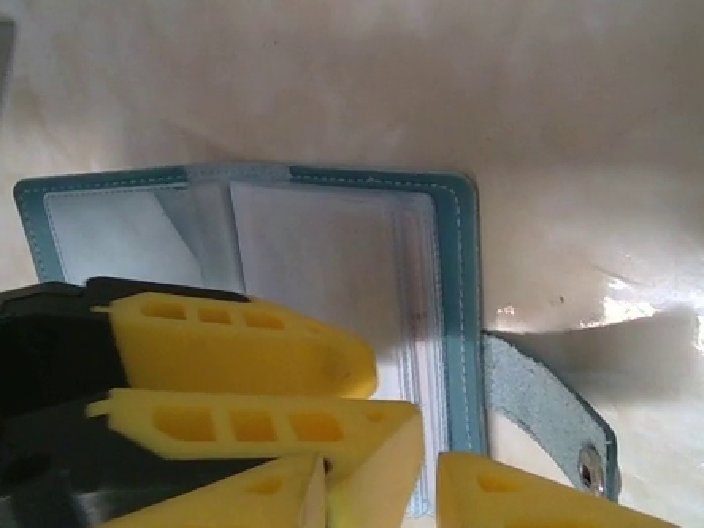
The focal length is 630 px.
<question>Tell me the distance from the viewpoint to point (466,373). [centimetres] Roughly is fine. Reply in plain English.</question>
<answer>From the lens, point (466,373) is about 16 cm away.</answer>
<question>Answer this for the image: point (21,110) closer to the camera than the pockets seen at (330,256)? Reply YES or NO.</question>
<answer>NO.</answer>
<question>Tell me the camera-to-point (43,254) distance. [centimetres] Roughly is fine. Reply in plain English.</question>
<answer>Looking through the camera, point (43,254) is about 23 cm away.</answer>
